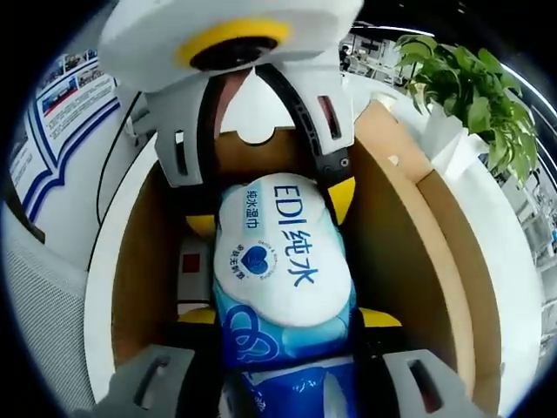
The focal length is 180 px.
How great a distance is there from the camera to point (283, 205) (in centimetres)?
11.8

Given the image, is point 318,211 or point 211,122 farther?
point 318,211

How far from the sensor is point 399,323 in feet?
0.249

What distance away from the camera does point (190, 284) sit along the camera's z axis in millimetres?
114

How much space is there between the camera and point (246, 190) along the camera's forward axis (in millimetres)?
124

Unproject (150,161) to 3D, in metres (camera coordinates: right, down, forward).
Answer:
(-0.238, -0.108, 0.238)

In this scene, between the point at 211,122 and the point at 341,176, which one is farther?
the point at 341,176

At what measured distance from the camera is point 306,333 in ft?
0.261

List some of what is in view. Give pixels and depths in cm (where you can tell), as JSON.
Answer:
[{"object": "box wall", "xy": [409, 253], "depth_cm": 8.6}, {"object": "leafy plant", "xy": [462, 78]}]

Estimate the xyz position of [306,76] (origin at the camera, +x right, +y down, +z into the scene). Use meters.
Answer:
(0.009, -0.072, 0.068)

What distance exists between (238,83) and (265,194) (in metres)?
0.076

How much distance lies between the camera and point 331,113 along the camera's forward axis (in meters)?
0.087

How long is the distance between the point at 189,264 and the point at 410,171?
0.255 metres

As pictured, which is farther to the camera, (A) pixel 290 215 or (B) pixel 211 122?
(A) pixel 290 215

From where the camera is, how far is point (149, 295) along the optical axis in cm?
8.3

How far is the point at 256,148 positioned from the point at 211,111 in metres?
0.056

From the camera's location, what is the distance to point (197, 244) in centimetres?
13.2

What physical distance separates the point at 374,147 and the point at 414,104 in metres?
0.402
